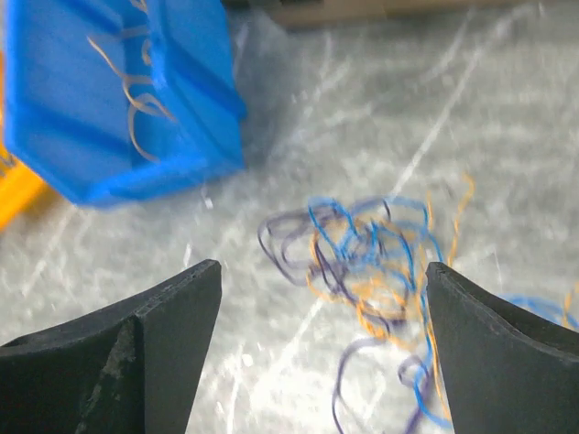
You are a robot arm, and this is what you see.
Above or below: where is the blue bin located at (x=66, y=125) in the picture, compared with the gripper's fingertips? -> Above.
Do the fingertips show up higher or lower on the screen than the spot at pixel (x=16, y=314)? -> Higher.
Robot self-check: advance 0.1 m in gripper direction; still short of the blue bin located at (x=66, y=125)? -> Yes.
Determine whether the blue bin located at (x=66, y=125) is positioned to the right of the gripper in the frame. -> No.
